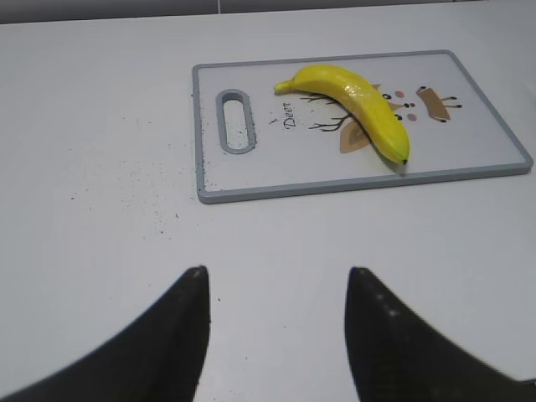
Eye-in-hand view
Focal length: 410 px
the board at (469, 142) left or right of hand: Right
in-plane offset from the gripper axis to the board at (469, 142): Right: 21.9 centimetres / down: 4.1 centimetres
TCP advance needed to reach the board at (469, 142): 35.2 centimetres
